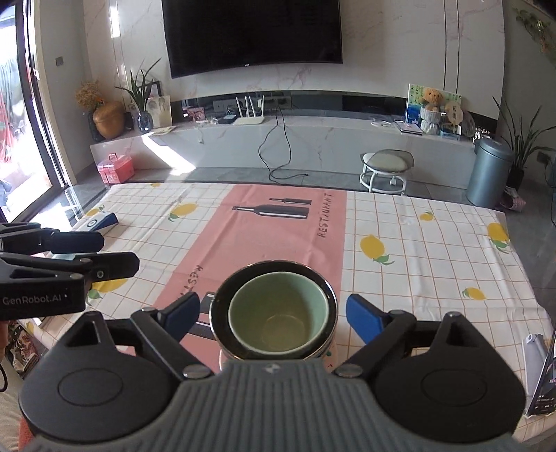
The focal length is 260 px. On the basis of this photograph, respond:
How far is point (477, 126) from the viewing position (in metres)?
1.254

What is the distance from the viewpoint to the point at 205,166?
1.777 meters

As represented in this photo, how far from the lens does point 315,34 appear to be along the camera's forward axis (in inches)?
46.12

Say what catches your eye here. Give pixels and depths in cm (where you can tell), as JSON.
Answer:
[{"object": "shiny dark steel bowl", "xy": [222, 303], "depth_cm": 25.8}, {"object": "white cylinder", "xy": [535, 362]}, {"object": "pale green bowl", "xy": [278, 315], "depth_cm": 27.8}]

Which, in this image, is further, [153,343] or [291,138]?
[291,138]

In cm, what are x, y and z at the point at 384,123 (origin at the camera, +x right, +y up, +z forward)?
(70.4, 71.1, 145.2)

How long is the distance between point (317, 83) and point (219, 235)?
4.616ft

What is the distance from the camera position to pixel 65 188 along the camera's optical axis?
6.363 feet

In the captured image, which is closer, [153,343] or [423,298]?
[153,343]

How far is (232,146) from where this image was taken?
163.2 cm

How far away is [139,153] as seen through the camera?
6.003 feet

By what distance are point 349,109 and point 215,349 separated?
5.359 ft

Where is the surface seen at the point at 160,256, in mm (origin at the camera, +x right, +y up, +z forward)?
(-227, -43, 486)

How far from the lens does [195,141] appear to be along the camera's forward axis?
167.0 cm

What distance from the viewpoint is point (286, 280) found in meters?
0.276

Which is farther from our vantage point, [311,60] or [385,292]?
[311,60]

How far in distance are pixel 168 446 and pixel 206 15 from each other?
1.908 meters

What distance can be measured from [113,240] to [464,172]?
1.785 metres
